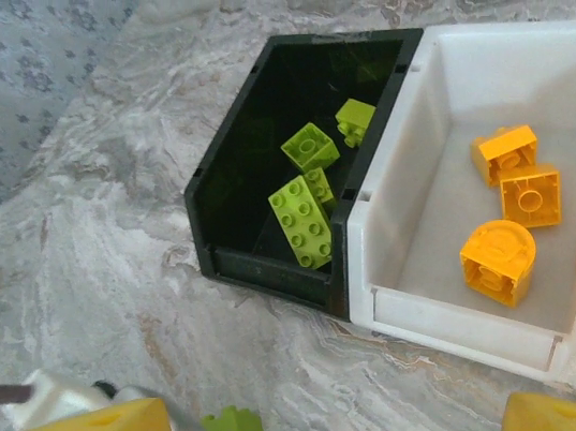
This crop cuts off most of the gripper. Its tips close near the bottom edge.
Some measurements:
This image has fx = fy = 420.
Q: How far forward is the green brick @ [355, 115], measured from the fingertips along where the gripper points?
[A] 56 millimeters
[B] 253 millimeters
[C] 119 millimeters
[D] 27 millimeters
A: B
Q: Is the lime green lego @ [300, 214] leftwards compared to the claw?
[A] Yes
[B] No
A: A
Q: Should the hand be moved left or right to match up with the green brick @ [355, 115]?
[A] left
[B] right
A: B
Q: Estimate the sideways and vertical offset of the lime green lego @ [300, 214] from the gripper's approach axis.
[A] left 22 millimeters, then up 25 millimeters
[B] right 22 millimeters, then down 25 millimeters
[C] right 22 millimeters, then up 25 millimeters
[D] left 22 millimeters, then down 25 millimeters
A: D
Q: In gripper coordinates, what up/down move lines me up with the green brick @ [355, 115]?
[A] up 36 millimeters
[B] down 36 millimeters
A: A
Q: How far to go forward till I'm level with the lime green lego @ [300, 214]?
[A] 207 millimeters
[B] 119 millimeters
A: A
